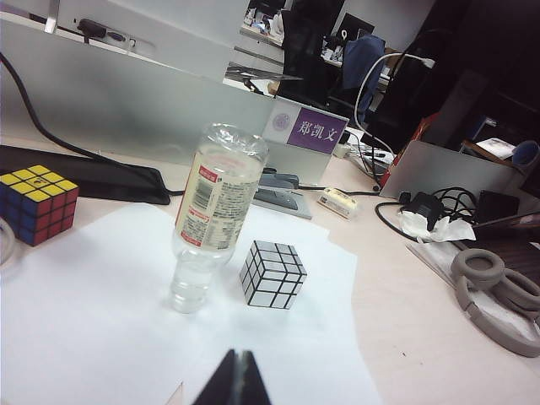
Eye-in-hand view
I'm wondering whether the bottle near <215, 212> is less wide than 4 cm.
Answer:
No
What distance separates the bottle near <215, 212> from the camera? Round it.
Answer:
The bottle near <215, 212> sits about 34 cm away.
